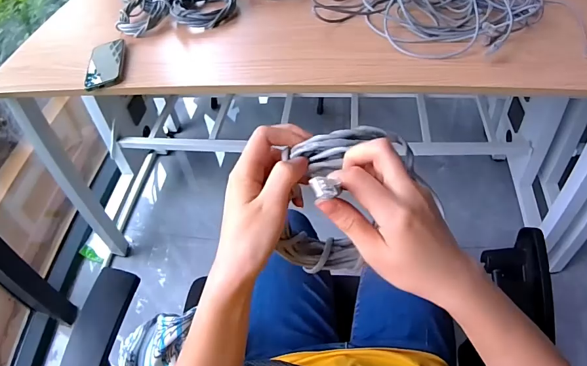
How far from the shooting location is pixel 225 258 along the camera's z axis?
0.289 meters

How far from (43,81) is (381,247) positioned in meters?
0.680

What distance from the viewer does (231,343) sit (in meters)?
0.306

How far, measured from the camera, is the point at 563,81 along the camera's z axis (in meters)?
0.528

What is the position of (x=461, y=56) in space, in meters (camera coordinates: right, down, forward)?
(0.268, -0.193, 0.580)

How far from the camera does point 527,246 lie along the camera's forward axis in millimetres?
518

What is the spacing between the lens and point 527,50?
58.0 centimetres

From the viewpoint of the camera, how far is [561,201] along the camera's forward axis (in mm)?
874

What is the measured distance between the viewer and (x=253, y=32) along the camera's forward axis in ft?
2.254

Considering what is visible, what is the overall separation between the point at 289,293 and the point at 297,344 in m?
0.092

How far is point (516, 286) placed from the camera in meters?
0.506

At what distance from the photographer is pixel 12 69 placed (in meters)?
0.690

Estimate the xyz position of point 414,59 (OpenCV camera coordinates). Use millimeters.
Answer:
(188, -188, 585)

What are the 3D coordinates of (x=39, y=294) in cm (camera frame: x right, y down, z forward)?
(-73.1, 35.4, 98.3)

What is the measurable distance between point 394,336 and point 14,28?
1.809 metres
